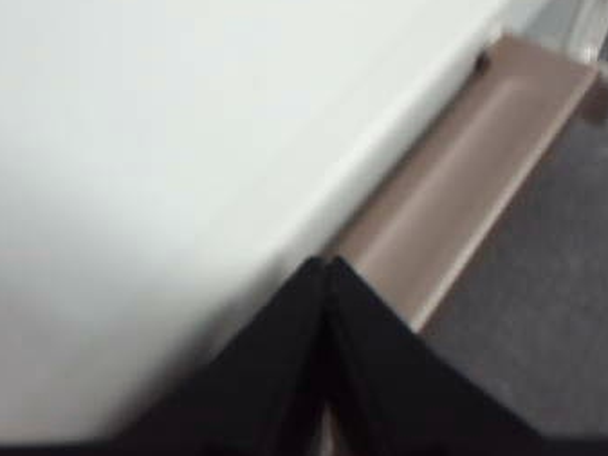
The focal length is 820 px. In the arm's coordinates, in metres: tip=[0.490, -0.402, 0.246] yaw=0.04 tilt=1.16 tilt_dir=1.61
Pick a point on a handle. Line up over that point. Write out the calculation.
Handle: at (415, 235)
Going straight down, the gripper lands at: (330, 363)
Gap right in the picture ≈ 0.017 m
Gap up in the picture ≈ 0.035 m
Picture right, in the arm's axes = (cos(yaw), sin(yaw)) = (cos(0.04), sin(0.04)) = (0.999, 0.040)
Picture up, in the arm's axes = (-sin(yaw), cos(yaw)) = (-0.040, 0.999)
Move = gap right × picture right + gap up × picture up = 0.017 × (0.999, 0.040) + 0.035 × (-0.040, 0.999) = (0.016, 0.036) m
New position = tip + move = (0.490, -0.402) + (0.016, 0.036) = (0.506, -0.366) m
Length of the move = √(0.016² + 0.036²) = 0.039 m
Lined up to begin with (within 0.02 m)? 0.039 ≥ 0.02, so no
